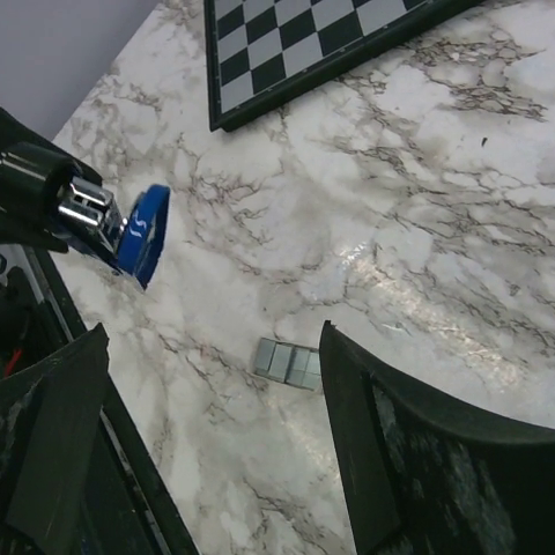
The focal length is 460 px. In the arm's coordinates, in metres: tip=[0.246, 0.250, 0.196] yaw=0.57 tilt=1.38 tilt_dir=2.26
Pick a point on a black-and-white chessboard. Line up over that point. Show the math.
Black-and-white chessboard: pixel (271, 49)
Where the gripper would land: (375, 420)
Gap right in the image ≈ -0.038 m
Gap up in the image ≈ 0.348 m
Image right, in the arm's axes = (cos(yaw), sin(yaw)) = (cos(0.57), sin(0.57)) = (0.842, 0.540)
Image up, in the arm's axes = (-sin(yaw), cos(yaw)) = (-0.540, 0.842)
Move = gap right × image right + gap up × image up = -0.038 × (0.842, 0.540) + 0.348 × (-0.540, 0.842) = (-0.220, 0.272) m
Goal = tip + move = (0.246, 0.250) + (-0.220, 0.272) = (0.026, 0.522) m
Length of the move = √((-0.220)² + 0.272²) = 0.350 m
Lined up before moving (within 0.02 m)? 0.350 ≥ 0.02, so no
